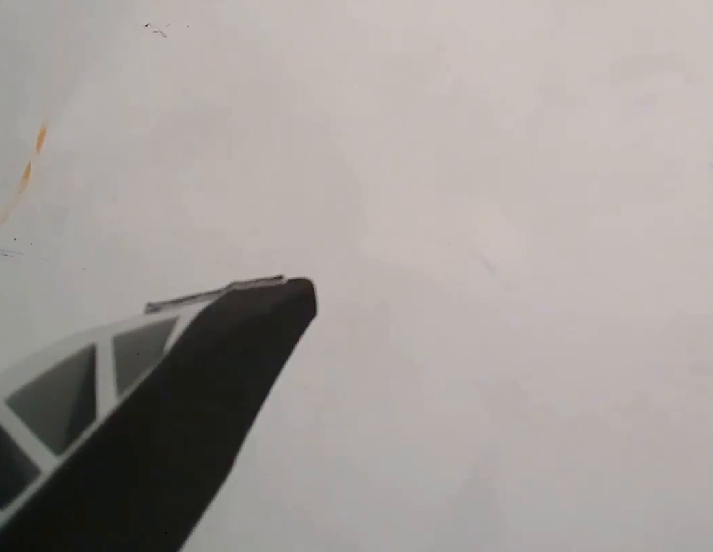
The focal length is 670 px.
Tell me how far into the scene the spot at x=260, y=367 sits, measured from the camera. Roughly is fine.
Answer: 11 cm
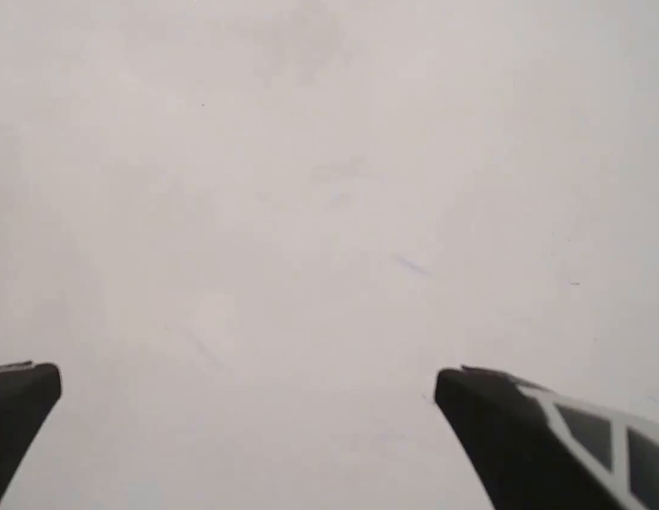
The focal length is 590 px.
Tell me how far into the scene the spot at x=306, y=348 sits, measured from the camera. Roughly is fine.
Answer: 22 cm
